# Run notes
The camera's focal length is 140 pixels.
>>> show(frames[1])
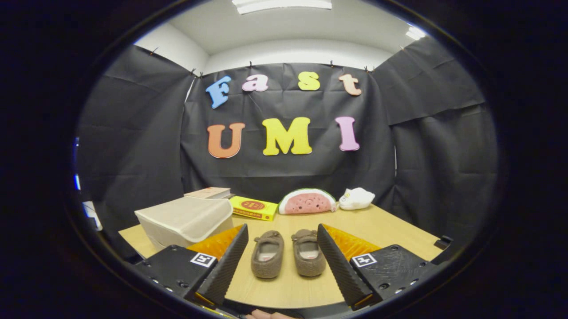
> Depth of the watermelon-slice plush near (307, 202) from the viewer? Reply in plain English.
The image puts the watermelon-slice plush near (307, 202) at a depth of 69 centimetres.
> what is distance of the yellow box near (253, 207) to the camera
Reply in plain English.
Measured from the camera, the yellow box near (253, 207) is 67 centimetres away.
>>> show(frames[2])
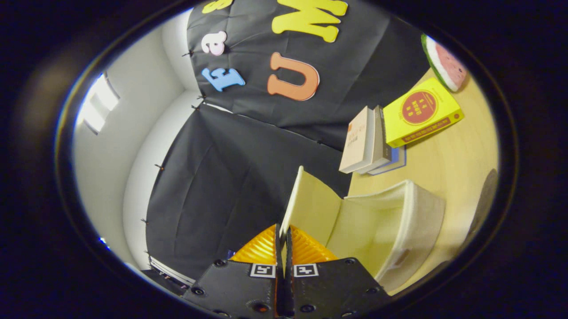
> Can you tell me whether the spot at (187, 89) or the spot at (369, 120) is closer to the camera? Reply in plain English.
Of the spot at (187, 89) and the spot at (369, 120), nearest the camera position is the spot at (369, 120).
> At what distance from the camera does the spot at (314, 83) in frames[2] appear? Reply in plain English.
The z-distance from the camera to the spot at (314, 83) in frames[2] is 66 centimetres.
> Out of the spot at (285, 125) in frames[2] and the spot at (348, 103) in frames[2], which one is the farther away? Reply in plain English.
From the camera's viewpoint, the farther of the spot at (285, 125) in frames[2] and the spot at (348, 103) in frames[2] is the spot at (285, 125) in frames[2].
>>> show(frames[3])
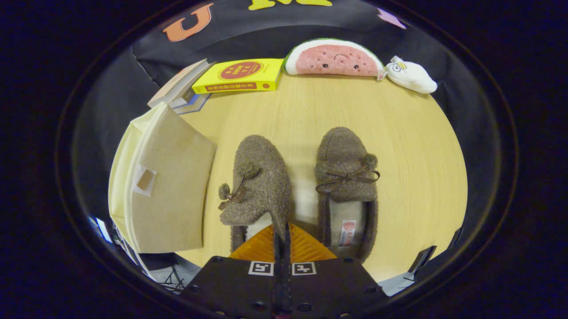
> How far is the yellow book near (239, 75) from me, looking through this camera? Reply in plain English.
In camera coordinates, the yellow book near (239, 75) has a depth of 32 centimetres.
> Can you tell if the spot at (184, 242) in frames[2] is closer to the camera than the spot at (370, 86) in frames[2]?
Nope.
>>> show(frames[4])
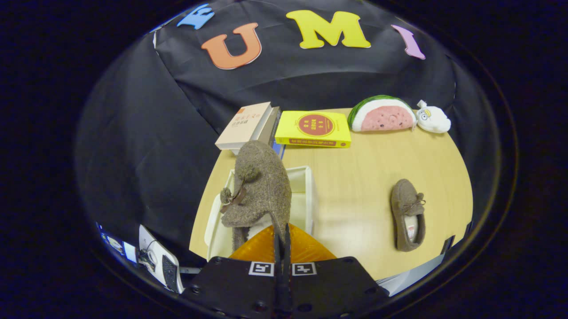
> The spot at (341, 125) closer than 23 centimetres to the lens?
Nope.
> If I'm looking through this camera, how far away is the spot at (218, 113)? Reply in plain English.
The spot at (218, 113) lies at roughly 83 centimetres from the camera.
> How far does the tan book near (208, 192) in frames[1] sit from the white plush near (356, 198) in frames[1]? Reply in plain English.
The tan book near (208, 192) in frames[1] lies at a distance from the white plush near (356, 198) in frames[1] of about 81 centimetres.
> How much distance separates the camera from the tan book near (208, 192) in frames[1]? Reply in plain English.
The z-distance from the camera to the tan book near (208, 192) in frames[1] is 70 centimetres.
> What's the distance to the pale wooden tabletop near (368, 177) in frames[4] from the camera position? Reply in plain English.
The z-distance from the camera to the pale wooden tabletop near (368, 177) in frames[4] is 39 centimetres.
